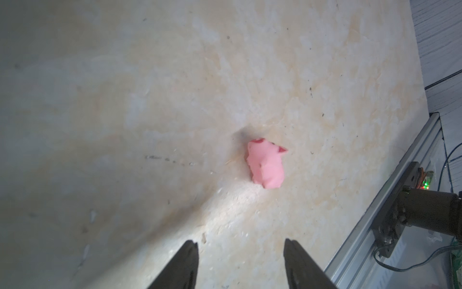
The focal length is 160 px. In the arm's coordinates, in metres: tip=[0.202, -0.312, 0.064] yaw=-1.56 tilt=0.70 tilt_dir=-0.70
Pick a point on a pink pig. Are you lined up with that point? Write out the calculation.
Pink pig: pixel (265, 153)
Spot straight below the gripper: (207, 216)
Offset right in the image ≈ 0.041 m
Offset up in the image ≈ 0.051 m
Image right, in the arm's axes = (cos(yaw), sin(yaw)) = (cos(-1.56), sin(-1.56)) = (0.011, -1.000)
Image up, in the arm's axes = (-sin(yaw), cos(yaw)) = (1.000, 0.011)
Move = offset right · image right + offset up · image up = 0.041 · (0.011, -1.000) + 0.051 · (1.000, 0.011) = (0.051, -0.040) m
New position = tip + move = (0.202, -0.312) + (0.051, -0.040) = (0.253, -0.352) m
Length of the move = √(0.051² + (-0.040)²) = 0.065 m
Lined up (within 0.02 m)? 0.065 ≥ 0.02, so no
